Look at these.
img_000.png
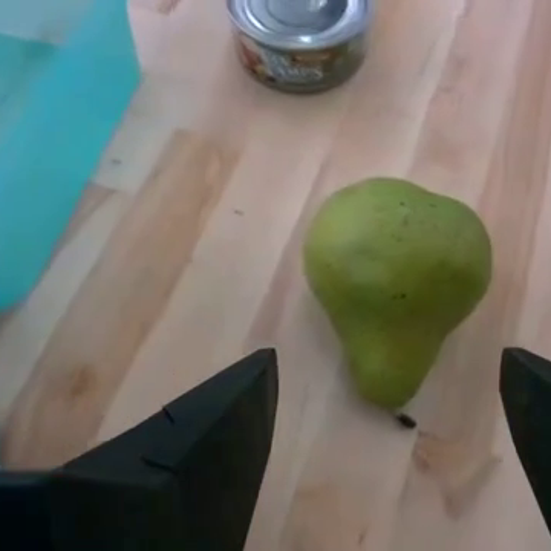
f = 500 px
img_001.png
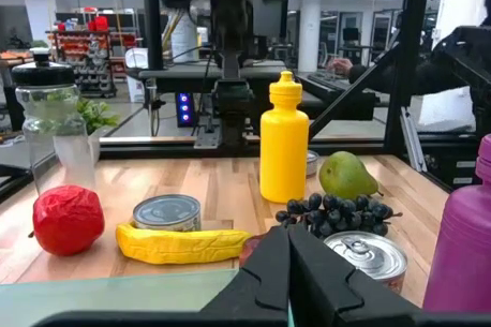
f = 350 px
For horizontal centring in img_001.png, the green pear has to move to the left.
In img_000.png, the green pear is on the right.
